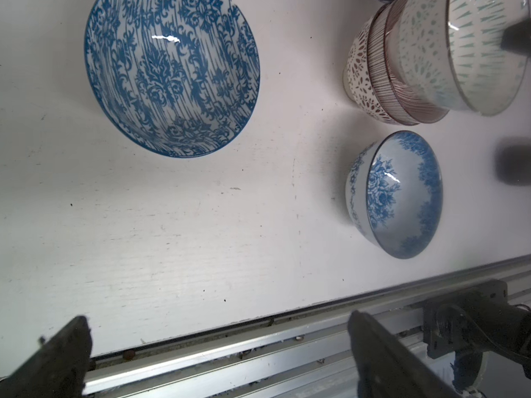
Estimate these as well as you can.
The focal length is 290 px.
Only counting the approach direction, the white lattice bowl at (361, 78) is forward of the fingertip plane by 208 millimetres.
The left/right displacement of the white lattice bowl at (361, 78) relative to the tool tip is 127 millimetres to the right.
